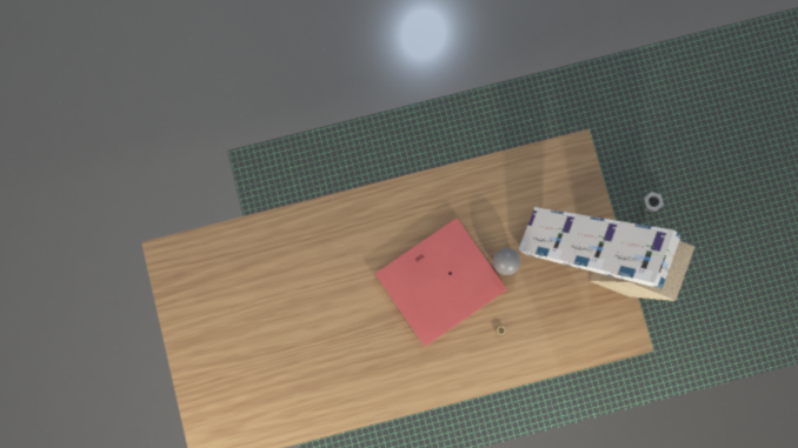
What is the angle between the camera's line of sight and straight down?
6°
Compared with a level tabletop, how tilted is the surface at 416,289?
0°
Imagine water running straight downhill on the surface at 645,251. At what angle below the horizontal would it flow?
53°
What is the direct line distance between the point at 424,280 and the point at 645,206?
35 cm
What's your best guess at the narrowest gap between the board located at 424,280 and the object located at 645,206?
24 cm
